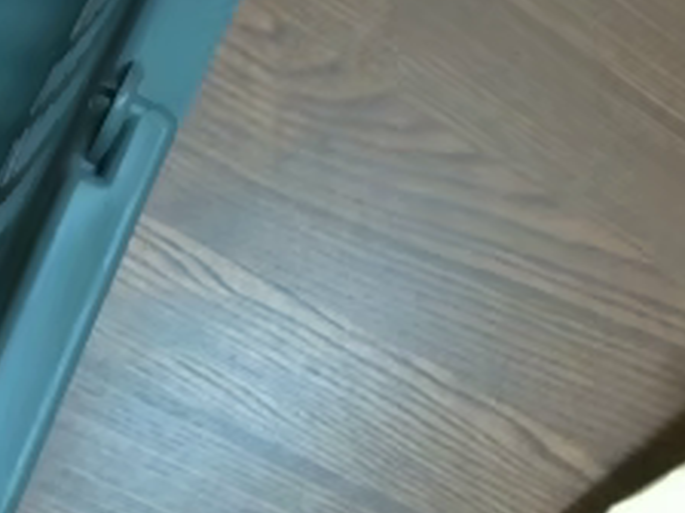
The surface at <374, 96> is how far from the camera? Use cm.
53.1 centimetres.
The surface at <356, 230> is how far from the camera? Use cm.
51.7 centimetres.
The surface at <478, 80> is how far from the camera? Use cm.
55.5 centimetres.
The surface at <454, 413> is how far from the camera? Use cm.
52.2 centimetres.
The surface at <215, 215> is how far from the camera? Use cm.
49.1 centimetres.
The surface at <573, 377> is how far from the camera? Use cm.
55.2 centimetres.
